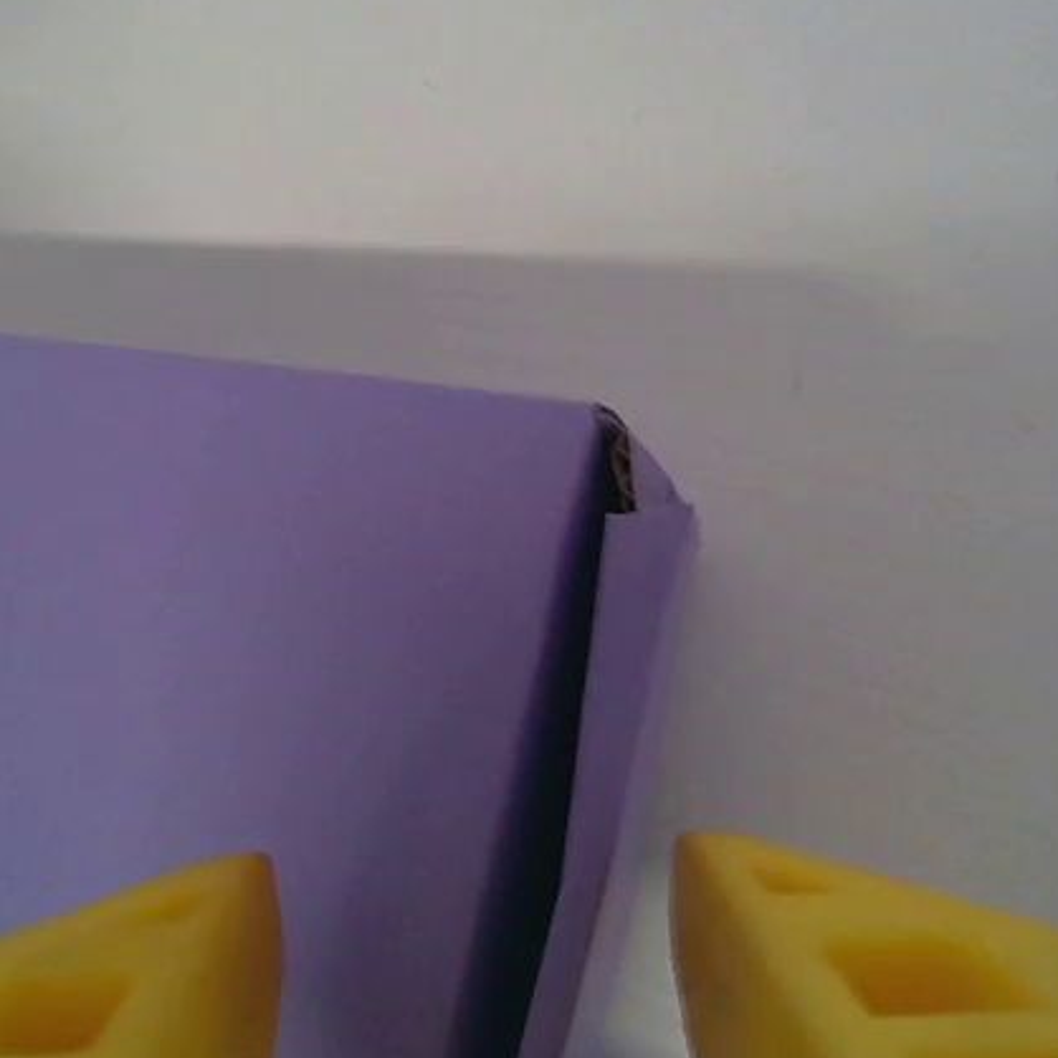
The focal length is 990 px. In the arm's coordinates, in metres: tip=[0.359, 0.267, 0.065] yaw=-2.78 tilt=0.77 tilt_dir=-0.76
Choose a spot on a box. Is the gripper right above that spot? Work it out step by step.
Box: pixel (137, 639)
Where the gripper would land: (491, 873)
Offset right in the image ≈ -0.048 m
Offset up in the image ≈ 0.026 m
Image right, in the arm's axes = (cos(yaw), sin(yaw)) = (cos(-2.78), sin(-2.78)) = (-0.935, -0.354)
Image up, in the arm's axes = (-sin(yaw), cos(yaw)) = (0.354, -0.935)
Move = offset right × image right + offset up × image up = -0.048 × (-0.935, -0.354) + 0.026 × (0.354, -0.935) = (0.054, -0.007) m
Target = tip + move = (0.359, 0.267) + (0.054, -0.007) = (0.413, 0.260) m
Distance to move = √(0.054² + (-0.007)²) = 0.054 m
Lined up (within 0.02 m)? 0.054 ≥ 0.02, so no
